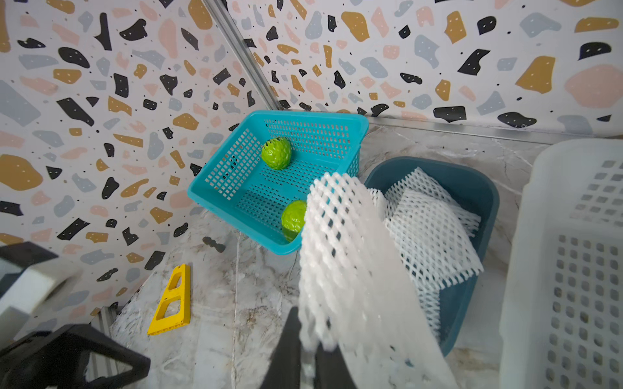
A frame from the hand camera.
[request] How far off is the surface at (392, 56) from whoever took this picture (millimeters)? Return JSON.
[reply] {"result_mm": 413}
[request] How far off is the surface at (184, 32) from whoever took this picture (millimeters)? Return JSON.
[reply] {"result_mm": 536}
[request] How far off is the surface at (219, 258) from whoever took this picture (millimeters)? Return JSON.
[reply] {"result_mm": 484}
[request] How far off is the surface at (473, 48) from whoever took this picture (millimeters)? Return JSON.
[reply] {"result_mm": 334}
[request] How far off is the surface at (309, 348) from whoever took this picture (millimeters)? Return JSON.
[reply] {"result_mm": 74}
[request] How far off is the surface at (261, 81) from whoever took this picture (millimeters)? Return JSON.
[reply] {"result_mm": 685}
